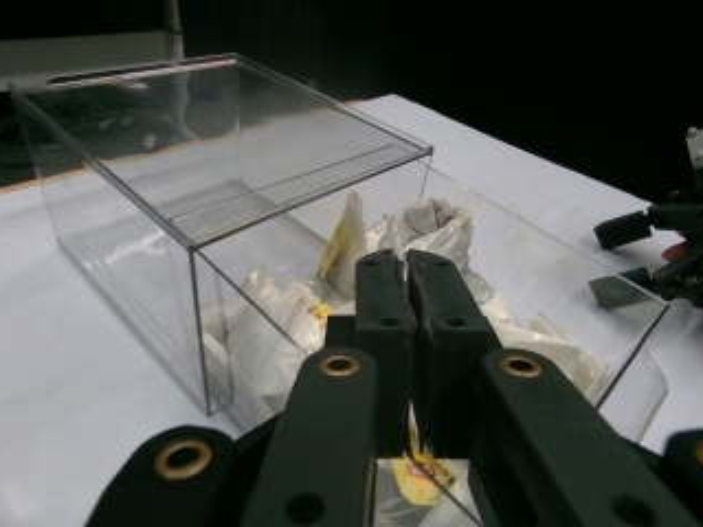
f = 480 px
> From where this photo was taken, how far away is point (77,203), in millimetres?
Depth: 260 millimetres.
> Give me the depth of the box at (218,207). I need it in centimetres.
It's about 20.2 centimetres away.
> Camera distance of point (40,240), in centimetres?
Its depth is about 33.6 centimetres.
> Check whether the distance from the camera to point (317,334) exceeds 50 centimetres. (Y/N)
N
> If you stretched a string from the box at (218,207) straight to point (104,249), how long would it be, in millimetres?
That's roughly 101 millimetres.
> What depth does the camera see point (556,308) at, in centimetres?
About 24.7 centimetres.
